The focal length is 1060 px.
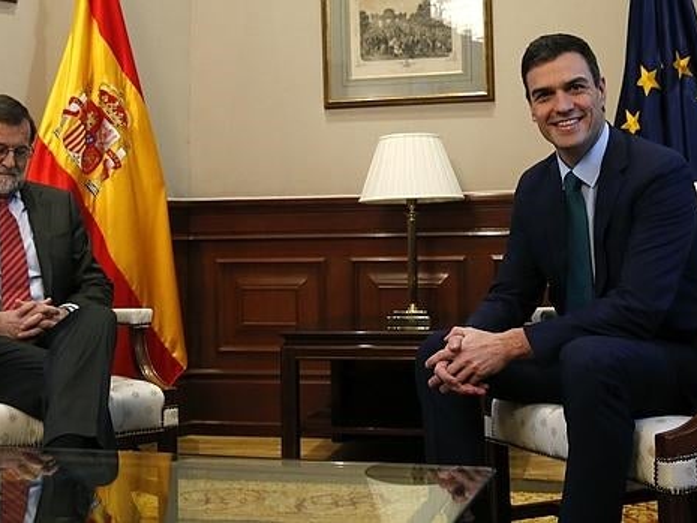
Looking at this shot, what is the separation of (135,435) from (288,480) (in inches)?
35.3

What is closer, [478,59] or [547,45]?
[547,45]

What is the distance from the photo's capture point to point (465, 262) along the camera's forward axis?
3917 mm

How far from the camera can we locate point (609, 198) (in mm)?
2231

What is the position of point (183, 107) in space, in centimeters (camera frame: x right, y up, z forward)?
(-66, 62, 422)

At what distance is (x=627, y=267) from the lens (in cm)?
217

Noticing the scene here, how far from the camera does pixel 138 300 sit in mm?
3750

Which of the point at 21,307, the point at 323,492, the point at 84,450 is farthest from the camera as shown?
the point at 21,307

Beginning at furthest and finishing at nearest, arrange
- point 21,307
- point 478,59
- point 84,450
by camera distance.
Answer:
1. point 478,59
2. point 21,307
3. point 84,450

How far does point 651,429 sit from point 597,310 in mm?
275

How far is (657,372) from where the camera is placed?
6.77 ft

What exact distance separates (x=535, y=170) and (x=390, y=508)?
1.06 metres

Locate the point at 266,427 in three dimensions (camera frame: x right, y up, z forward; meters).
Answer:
(-0.33, -0.66, 4.17)

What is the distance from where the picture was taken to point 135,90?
3.81 metres

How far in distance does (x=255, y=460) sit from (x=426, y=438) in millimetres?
511

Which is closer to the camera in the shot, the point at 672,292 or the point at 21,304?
the point at 672,292

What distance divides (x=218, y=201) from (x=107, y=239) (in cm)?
59

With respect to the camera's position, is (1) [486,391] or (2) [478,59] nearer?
(1) [486,391]

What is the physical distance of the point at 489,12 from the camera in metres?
3.94

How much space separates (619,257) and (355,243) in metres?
1.88

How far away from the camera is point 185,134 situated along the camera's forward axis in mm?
4228

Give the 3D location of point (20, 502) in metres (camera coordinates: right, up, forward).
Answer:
(-0.56, -0.41, 1.80)

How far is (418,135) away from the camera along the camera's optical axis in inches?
141
